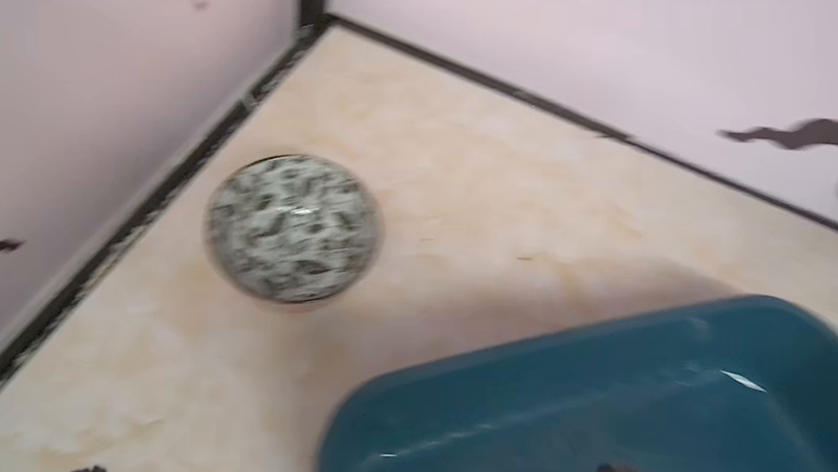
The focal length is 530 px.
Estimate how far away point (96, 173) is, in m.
0.413
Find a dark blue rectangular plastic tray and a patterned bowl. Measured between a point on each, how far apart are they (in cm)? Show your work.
Dark blue rectangular plastic tray: pixel (719, 395), depth: about 36.0 cm
Patterned bowl: pixel (290, 215), depth: about 39.5 cm
Offset in the image plane: about 31.9 cm
Depth offset = 39.5 - 36.0 = 3.5 cm
Total distance = sqrt(offset in the image plane^2 + depth offset^2) = sqrt(31.9^2 + 3.5^2) = 32.1 cm
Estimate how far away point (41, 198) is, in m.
0.373
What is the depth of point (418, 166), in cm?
47.9
